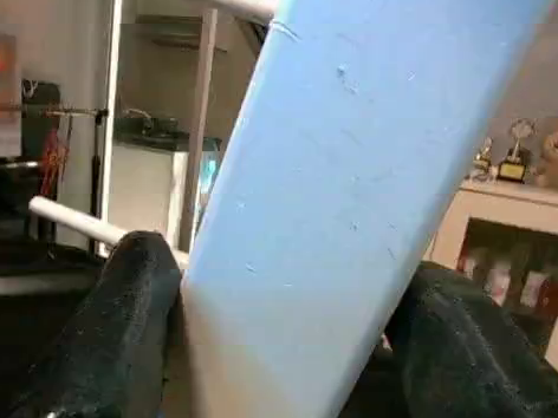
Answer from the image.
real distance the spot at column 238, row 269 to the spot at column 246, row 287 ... 0.004 m
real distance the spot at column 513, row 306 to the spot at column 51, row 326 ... 0.993 m
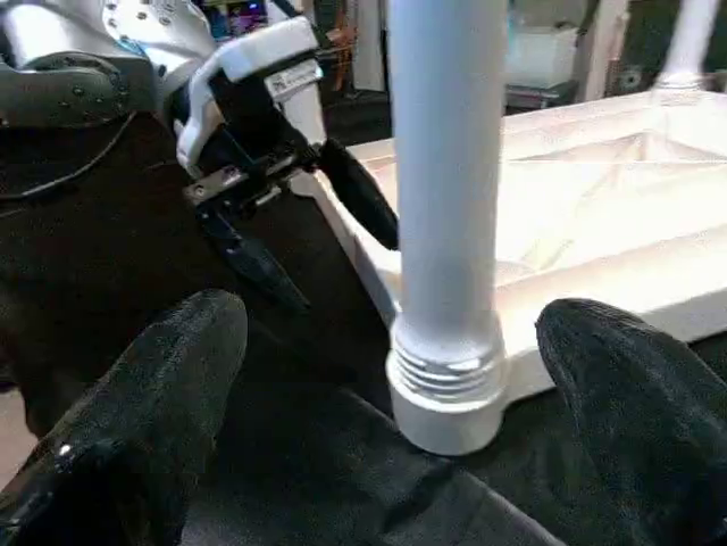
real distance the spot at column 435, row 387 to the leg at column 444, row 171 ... 0.095 m
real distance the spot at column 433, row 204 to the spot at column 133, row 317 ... 0.283 m
